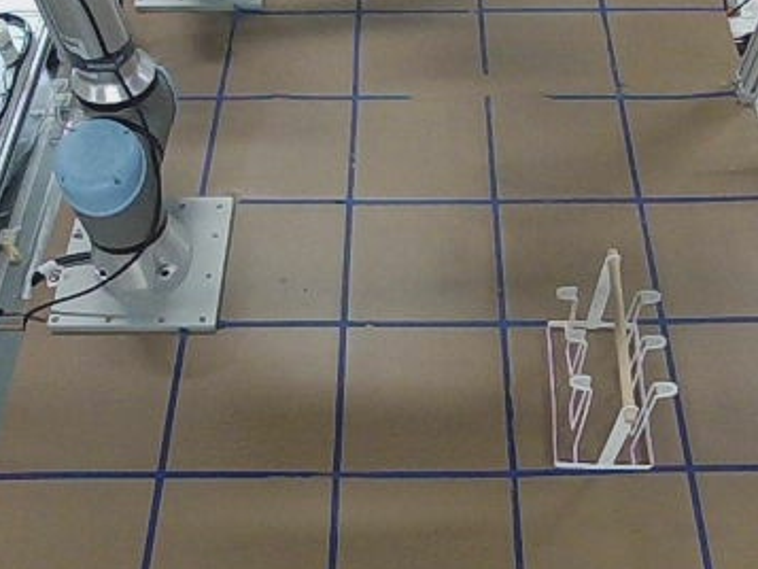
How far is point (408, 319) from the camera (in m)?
1.185
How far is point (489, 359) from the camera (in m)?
1.149
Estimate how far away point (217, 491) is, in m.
1.052
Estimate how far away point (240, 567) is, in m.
1.002
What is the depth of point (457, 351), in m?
1.156
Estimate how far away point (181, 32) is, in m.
1.500
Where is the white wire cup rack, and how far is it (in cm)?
(604, 395), 111.5 cm
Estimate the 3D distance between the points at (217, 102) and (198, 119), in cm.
5.0
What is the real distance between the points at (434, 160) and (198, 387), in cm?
55.7
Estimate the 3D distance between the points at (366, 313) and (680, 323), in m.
0.473
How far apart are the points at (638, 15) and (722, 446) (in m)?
0.907
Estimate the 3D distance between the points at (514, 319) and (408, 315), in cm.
16.1
